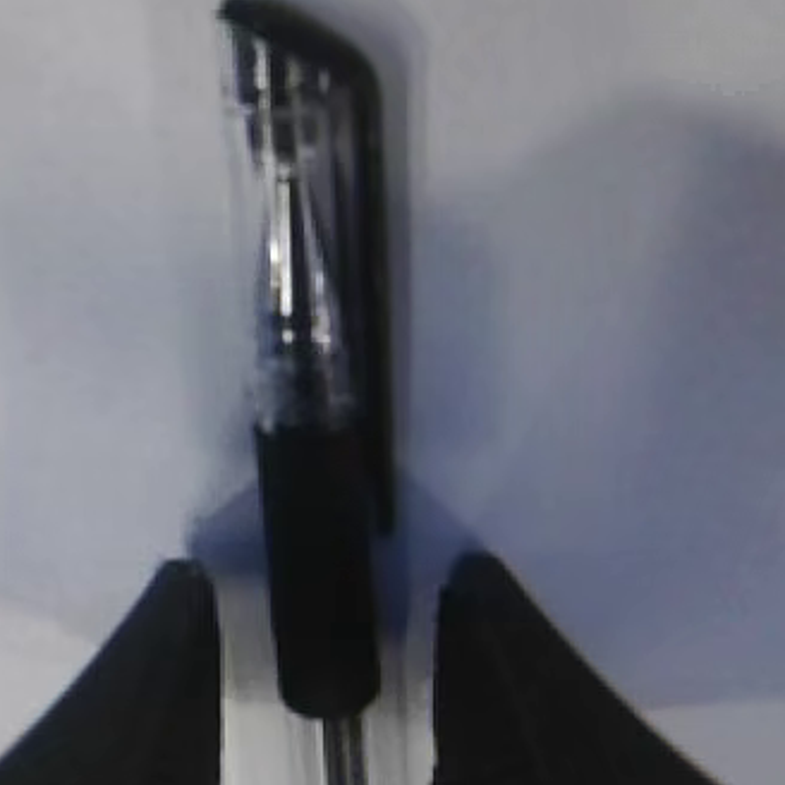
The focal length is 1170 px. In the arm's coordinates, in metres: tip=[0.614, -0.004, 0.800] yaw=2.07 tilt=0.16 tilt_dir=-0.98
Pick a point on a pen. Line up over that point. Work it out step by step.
Pen: pixel (312, 513)
Going straight down, the gripper lands at: (323, 594)
Error right in the picture ≈ 0.000 m
Error up in the picture ≈ 0.015 m
Picture right, in the arm's axes = (cos(yaw), sin(yaw)) = (cos(2.07), sin(2.07)) = (-0.479, 0.878)
Picture up, in the arm's axes = (-sin(yaw), cos(yaw)) = (-0.878, -0.479)
Move = error right × picture right + error up × picture up = 0.000 × (-0.479, 0.878) + 0.015 × (-0.878, -0.479) = (-0.013, -0.007) m
Target = tip + move = (0.614, -0.004) + (-0.013, -0.007) = (0.601, -0.011) m
Distance to move = √((-0.013)² + (-0.007)²) = 0.015 m
Lined up before moving (within 0.02 m)? 0.015 < 0.02, so yes
